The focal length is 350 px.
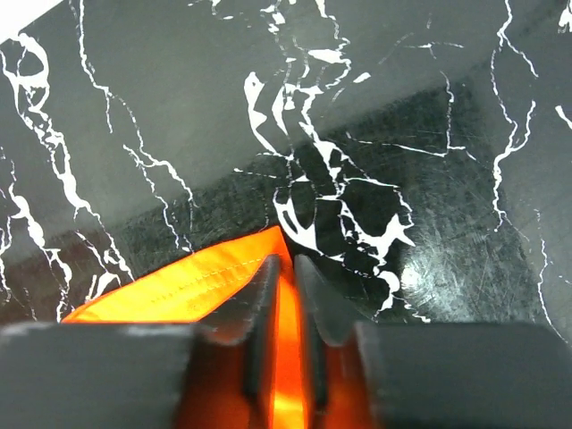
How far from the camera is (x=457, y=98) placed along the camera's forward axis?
130 mm

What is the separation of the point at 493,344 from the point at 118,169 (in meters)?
0.171

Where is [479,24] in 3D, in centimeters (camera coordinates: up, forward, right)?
(7.0, 12.5, 6.8)

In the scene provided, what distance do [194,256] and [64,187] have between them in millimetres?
77

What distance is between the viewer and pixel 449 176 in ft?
0.442

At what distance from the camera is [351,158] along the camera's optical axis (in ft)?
0.465

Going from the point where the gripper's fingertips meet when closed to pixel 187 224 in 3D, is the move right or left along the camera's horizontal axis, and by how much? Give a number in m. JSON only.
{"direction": "left", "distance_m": 0.046}

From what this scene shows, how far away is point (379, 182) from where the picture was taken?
0.141 m

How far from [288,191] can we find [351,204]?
27 mm

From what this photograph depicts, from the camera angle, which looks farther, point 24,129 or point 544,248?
point 24,129

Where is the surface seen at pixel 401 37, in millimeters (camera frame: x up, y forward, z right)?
(68, 131, 42)

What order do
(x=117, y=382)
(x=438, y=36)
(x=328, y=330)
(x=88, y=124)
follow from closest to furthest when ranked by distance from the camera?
(x=117, y=382), (x=328, y=330), (x=438, y=36), (x=88, y=124)

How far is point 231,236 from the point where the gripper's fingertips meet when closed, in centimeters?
2.8

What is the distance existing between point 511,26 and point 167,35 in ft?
0.444

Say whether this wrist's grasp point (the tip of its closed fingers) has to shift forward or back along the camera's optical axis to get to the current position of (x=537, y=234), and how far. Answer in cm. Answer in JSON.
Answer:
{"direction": "back", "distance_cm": 1.8}

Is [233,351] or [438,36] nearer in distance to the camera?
[233,351]

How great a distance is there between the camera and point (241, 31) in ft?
0.471

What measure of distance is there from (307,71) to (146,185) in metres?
0.090

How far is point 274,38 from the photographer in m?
0.141

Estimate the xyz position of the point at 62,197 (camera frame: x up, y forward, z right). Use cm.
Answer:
(1.0, 17.6, -11.5)

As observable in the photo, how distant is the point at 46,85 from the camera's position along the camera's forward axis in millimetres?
168

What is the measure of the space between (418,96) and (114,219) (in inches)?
5.82

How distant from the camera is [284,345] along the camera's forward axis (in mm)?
156

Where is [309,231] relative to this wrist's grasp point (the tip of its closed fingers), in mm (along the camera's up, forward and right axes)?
(14, 1, 10)

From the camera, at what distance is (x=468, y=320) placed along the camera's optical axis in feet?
0.464

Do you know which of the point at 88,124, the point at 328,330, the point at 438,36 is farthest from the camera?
the point at 88,124
